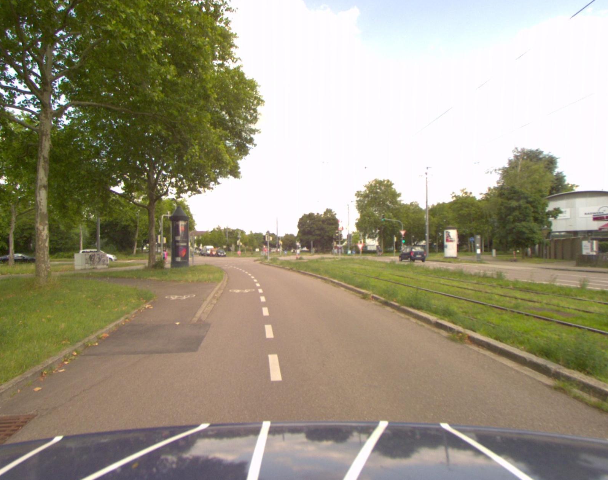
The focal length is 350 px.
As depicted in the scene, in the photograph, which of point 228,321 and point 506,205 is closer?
point 228,321

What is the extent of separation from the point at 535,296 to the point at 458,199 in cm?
6094

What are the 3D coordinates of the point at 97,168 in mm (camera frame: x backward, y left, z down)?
(-20183, 12814, -4386)

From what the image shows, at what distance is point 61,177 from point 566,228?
6611 cm

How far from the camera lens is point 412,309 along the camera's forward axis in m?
7.79

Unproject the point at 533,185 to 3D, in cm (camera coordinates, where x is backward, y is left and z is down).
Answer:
(-3955, -2368, -563)

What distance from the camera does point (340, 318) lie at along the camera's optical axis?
26.3 feet

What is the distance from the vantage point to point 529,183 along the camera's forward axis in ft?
136

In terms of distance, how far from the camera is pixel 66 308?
7.69 meters

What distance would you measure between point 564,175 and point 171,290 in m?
69.1

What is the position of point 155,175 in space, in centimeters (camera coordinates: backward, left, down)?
(-2182, 987, -421)

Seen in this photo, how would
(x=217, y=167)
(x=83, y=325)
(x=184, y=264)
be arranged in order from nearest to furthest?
(x=83, y=325) → (x=217, y=167) → (x=184, y=264)

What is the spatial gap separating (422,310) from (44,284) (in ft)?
35.5

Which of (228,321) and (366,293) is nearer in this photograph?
(228,321)

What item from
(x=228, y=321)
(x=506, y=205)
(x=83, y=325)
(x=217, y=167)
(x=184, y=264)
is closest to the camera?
(x=83, y=325)

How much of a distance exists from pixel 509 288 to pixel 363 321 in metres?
8.60

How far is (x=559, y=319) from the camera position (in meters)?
8.38

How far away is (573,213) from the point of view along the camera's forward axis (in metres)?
57.0

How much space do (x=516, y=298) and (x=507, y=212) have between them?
102ft

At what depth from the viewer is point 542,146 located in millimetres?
62425

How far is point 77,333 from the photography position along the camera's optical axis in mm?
5681

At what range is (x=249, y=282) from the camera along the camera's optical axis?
1596 centimetres

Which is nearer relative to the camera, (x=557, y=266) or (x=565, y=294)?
(x=565, y=294)
